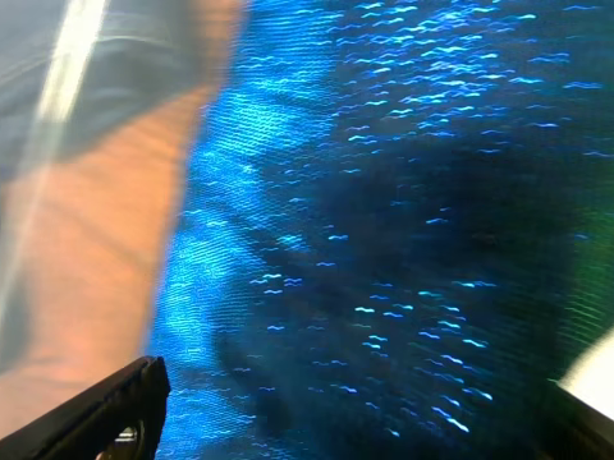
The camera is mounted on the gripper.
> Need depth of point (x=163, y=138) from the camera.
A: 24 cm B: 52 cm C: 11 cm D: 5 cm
A: 24 cm
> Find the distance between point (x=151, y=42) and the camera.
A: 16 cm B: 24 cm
B: 24 cm
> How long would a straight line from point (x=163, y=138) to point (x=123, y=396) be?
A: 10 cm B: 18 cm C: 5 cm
B: 18 cm
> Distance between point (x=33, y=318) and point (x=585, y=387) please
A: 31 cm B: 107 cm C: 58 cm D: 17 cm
A: 31 cm
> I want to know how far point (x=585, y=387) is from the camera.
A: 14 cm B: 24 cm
A: 14 cm
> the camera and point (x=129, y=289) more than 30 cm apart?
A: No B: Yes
A: No
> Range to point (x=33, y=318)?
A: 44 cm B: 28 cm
B: 28 cm
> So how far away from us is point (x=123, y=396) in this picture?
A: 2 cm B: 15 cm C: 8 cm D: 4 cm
C: 8 cm
